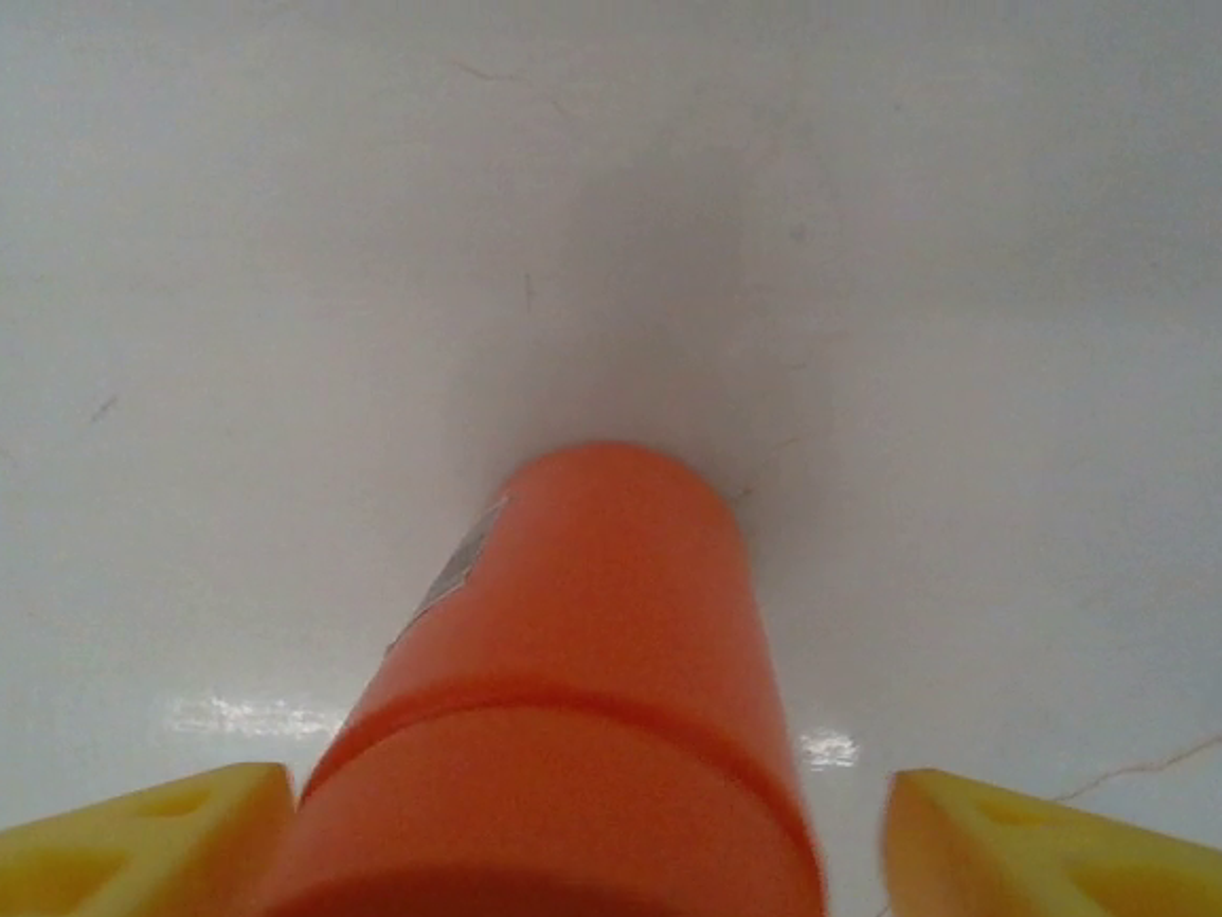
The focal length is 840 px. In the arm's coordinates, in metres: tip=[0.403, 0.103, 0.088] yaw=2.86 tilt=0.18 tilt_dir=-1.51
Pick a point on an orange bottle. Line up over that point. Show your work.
Orange bottle: at (551, 820)
Where the gripper would land: (611, 575)
Offset right in the image ≈ 0.000 m
Offset up in the image ≈ 0.023 m (as if seen from straight overhead; perspective puts the point's pixel below the landing spot)
Image right, in the arm's axes = (cos(yaw), sin(yaw)) = (cos(2.86), sin(2.86)) = (-0.961, 0.278)
Image up, in the arm's axes = (-sin(yaw), cos(yaw)) = (-0.278, -0.961)
Move = offset right × image right + offset up × image up = 0.000 × (-0.961, 0.278) + 0.023 × (-0.278, -0.961) = (-0.006, -0.022) m
Target = tip + move = (0.403, 0.103) + (-0.006, -0.022) = (0.397, 0.081) m
Distance to move = √((-0.006)² + (-0.022)²) = 0.023 m
Lined up before moving (within 0.02 m)? 0.023 ≥ 0.02, so no
